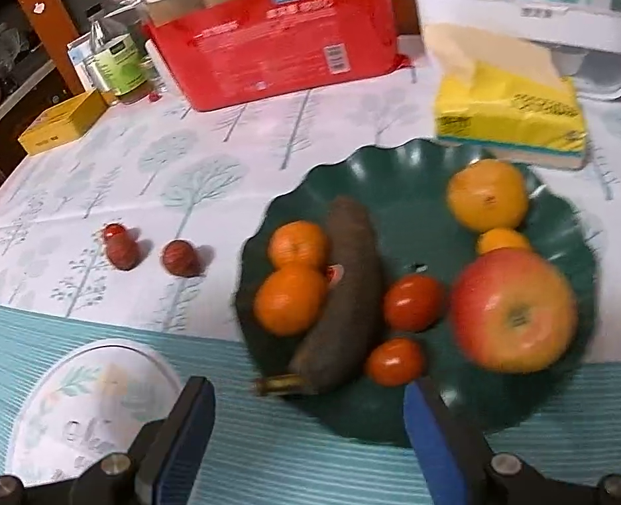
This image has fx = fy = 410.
Is the spot at pixel (22, 91) or is the large yellow citrus at (488, 193) the farther one from the camera? Use a full sentence.
Out of the spot at pixel (22, 91) and the large yellow citrus at (488, 193), the one further from the camera is the spot at pixel (22, 91).

Q: distance between the apple at (513, 310) and the spot at pixel (137, 91)? Round it. Use a full sentence.
A string stretched from the apple at (513, 310) to the spot at pixel (137, 91) would measure 68 centimetres.

Is the dark banana at (348, 286) farther from the camera than the plate at (414, 187)? (yes/no)
No.

Please verify whether the lens is less than 30 centimetres from the apple at (513, 310). (yes/no)
Yes.

Is the separation between the spot at pixel (584, 77) and the camera under 20 centimetres? (yes/no)
No.

i need the depth for the spot at pixel (507, 14)
Round it. Use a full sentence.
The spot at pixel (507, 14) has a depth from the camera of 31 centimetres.

